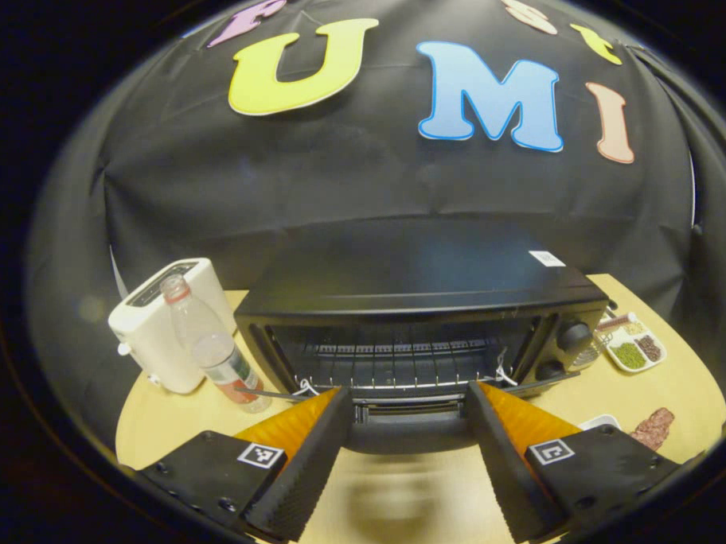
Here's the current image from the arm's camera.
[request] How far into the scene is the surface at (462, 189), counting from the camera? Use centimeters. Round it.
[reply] 47 centimeters.
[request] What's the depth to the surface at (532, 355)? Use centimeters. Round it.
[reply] 21 centimeters.
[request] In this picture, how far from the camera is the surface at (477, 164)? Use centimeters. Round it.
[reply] 44 centimeters.
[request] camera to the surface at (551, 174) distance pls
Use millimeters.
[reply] 419 millimeters.
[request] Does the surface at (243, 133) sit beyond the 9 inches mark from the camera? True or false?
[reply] True.
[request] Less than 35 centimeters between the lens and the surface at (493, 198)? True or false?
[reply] False.
